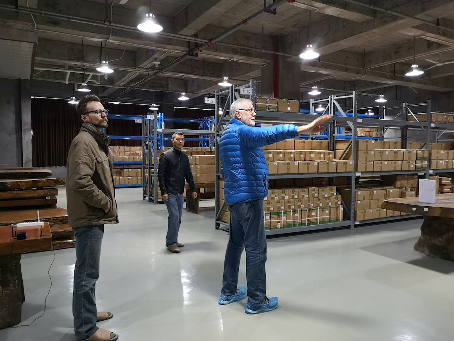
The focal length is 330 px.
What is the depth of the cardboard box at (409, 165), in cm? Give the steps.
Opposite edges: (401, 165), (415, 165)
True size ≈ 30.5 cm
Size in pixels = 415 − 401 = 14 px
Depth = focal length × true size / size in pixels = 330 × 30.5 / 14 = 718.9 cm
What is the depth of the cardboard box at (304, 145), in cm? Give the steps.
Opposite edges: (294, 144), (312, 144)
True size ≈ 36.4 cm
Size in pixels = 312 − 294 = 18 px
Depth = focal length × true size / size in pixels = 330 × 36.4 / 18 = 667.3 cm
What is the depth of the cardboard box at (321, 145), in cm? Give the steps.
Opposite edges: (311, 145), (328, 145)
True size ≈ 35.5 cm
Size in pixels = 328 − 311 = 17 px
Depth = focal length × true size / size in pixels = 330 × 35.5 / 17 = 689.1 cm
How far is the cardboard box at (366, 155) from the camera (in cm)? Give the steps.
Opposite edges: (356, 155), (374, 155)
True size ≈ 36.3 cm
Size in pixels = 374 − 356 = 18 px
Depth = focal length × true size / size in pixels = 330 × 36.3 / 18 = 665.5 cm
